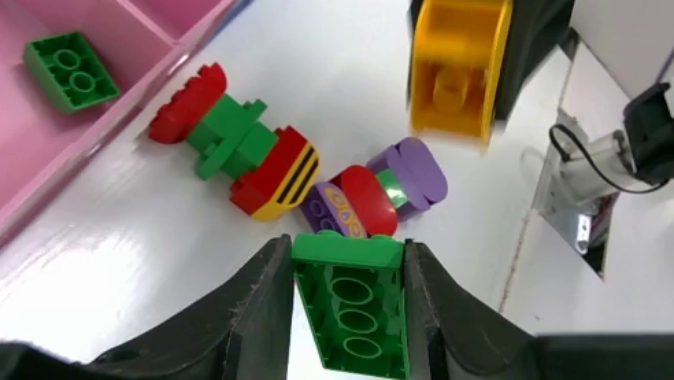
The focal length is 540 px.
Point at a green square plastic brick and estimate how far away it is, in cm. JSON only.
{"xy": [62, 63], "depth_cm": 32.4}
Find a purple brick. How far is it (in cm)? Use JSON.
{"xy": [328, 210], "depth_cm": 39.4}
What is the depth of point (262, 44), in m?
0.450
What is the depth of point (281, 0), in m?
0.484
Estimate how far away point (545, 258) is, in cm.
57.7
